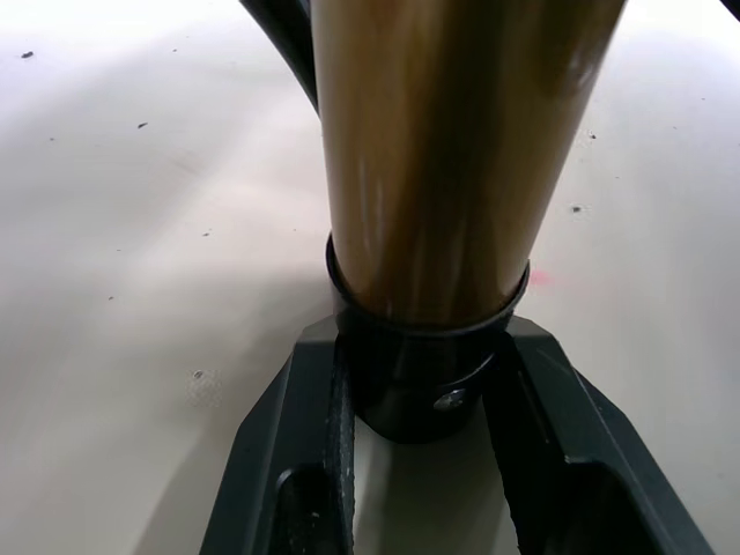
does the point at (139, 274) sit closer to the lens than the point at (473, 325) does
Yes or no?
no
From this vantage point, how far off is the point at (148, 156) (meters)?
0.161
Where along the depth axis is the point at (497, 333), counting from the camera (meters)?
0.071
Estimate depth: the point at (674, 429). Report lengths in meters.
0.093
